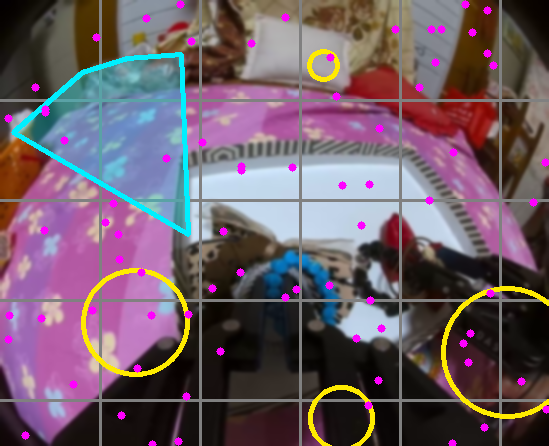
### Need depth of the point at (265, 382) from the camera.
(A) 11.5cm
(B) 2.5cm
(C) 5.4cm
A

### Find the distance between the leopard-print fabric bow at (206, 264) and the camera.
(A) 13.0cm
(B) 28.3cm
A

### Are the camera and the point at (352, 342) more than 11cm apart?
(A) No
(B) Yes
A

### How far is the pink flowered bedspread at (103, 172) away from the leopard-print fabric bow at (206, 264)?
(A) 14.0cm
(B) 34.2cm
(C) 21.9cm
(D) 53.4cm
C

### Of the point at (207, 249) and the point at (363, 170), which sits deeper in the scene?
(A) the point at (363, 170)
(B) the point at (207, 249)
A

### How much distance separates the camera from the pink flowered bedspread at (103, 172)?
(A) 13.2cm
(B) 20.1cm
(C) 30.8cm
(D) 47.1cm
B

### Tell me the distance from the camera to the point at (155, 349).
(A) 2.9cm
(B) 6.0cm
B

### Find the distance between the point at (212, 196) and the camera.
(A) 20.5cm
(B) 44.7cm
A

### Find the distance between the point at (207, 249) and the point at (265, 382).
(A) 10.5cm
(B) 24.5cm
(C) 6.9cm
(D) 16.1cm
A

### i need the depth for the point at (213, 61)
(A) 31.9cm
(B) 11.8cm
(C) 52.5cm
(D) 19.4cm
C

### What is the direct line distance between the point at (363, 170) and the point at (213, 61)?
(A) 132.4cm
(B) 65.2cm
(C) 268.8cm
B

